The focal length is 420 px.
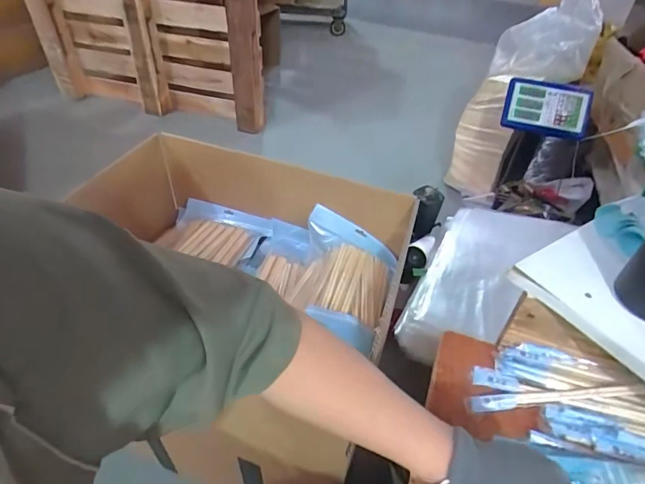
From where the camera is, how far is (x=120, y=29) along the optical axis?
1.81 m

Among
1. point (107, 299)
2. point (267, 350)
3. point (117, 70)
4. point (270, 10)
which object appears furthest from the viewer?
point (270, 10)

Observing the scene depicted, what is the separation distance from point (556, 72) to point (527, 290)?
1208 mm

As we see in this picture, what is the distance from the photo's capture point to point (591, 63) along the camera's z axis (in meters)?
1.41

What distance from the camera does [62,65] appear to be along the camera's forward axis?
1937 millimetres

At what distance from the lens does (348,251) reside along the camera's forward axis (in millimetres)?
706

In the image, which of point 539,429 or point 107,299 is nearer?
point 107,299

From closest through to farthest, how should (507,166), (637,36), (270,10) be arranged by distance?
1. (637,36)
2. (507,166)
3. (270,10)

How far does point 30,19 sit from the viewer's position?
72.36 inches

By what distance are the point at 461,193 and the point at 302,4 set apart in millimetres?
1657

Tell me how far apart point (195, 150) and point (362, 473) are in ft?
2.36

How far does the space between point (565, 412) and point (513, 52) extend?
116.9cm

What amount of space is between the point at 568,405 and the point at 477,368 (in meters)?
0.10

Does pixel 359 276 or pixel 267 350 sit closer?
pixel 267 350

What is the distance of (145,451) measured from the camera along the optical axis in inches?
34.32

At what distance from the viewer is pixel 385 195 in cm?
75.0

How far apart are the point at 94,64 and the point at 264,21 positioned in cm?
84.2

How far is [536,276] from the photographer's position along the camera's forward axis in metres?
0.50

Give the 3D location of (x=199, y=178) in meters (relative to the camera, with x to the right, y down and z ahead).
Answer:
(-0.241, -0.125, 0.830)

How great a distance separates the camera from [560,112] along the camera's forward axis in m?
1.24

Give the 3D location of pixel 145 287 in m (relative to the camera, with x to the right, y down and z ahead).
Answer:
(-0.099, 0.025, 0.238)

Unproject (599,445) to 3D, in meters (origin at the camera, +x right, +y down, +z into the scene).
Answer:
(0.302, 0.222, 0.463)
